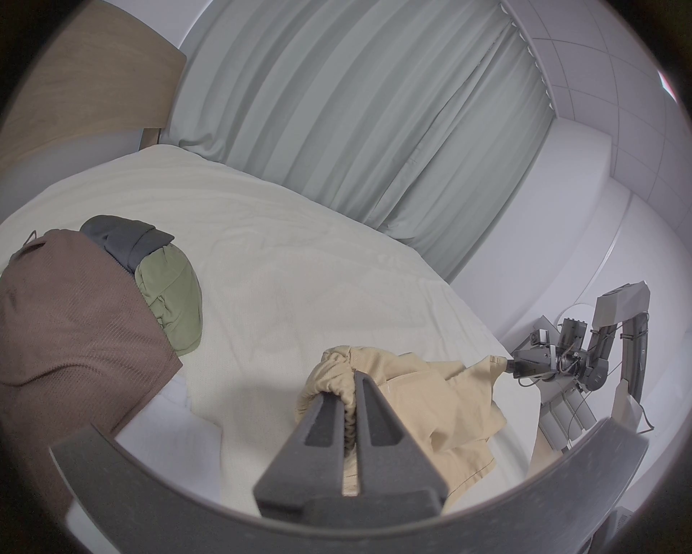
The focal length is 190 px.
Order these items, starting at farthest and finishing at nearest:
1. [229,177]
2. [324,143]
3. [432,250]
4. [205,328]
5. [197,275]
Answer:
[432,250] > [324,143] > [229,177] > [197,275] > [205,328]

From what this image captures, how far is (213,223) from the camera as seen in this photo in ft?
1.18

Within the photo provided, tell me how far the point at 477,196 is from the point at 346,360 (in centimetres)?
196.7

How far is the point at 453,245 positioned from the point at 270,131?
1808 millimetres

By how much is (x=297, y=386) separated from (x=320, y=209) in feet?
3.06

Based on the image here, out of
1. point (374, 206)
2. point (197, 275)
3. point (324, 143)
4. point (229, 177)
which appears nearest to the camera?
point (197, 275)

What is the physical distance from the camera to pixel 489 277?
1.71m

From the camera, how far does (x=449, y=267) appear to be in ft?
6.21

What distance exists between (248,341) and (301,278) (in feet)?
0.62

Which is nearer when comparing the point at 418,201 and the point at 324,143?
the point at 324,143

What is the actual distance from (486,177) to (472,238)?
63.4 cm

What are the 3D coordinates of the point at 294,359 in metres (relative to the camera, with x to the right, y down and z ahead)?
(-0.069, 0.110, 0.233)

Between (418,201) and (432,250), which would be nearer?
(418,201)

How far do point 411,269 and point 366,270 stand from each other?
0.45 meters

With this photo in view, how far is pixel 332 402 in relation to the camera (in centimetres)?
6.4

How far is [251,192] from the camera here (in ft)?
2.10

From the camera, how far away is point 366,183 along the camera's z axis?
3.825 feet

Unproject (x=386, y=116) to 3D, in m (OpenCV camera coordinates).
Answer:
(0.241, -0.955, 0.883)

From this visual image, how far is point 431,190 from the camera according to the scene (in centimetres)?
127.5

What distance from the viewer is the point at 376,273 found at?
0.63m

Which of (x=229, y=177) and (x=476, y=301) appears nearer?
(x=229, y=177)

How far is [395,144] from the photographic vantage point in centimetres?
102.2

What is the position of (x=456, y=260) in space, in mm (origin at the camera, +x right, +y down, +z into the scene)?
(1205, -188, 1853)
